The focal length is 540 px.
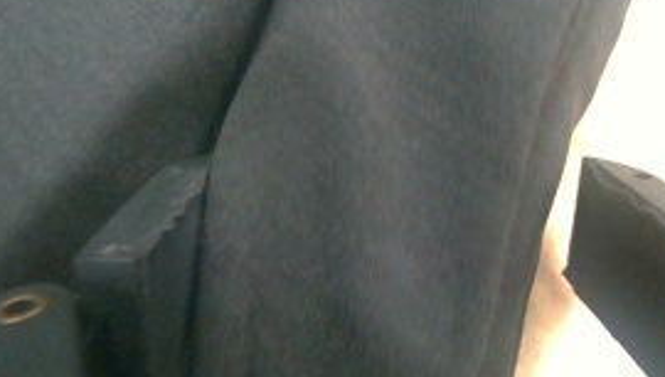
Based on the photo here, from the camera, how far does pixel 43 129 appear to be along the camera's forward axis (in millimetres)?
122

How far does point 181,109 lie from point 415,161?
5.9 centimetres

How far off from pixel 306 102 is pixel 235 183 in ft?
0.079

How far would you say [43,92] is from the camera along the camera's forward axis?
12.7 centimetres

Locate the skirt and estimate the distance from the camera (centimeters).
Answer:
(373,171), 11.2 centimeters

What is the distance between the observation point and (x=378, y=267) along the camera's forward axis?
0.100m

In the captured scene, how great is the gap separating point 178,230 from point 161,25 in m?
0.064

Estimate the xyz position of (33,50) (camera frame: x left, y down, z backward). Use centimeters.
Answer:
(7.5, -3.5, -13.4)

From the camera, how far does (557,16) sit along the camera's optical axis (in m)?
0.125

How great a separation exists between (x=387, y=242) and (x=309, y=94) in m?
0.038

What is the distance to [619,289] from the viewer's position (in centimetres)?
9.2

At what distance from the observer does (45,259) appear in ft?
0.368

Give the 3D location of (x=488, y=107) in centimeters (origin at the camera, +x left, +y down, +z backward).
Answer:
(-3.5, -1.8, -11.8)

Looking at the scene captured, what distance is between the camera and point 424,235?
0.108 m

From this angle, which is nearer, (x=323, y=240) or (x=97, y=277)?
(x=97, y=277)

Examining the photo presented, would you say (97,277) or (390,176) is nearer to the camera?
(97,277)

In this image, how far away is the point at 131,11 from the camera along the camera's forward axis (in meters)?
0.133
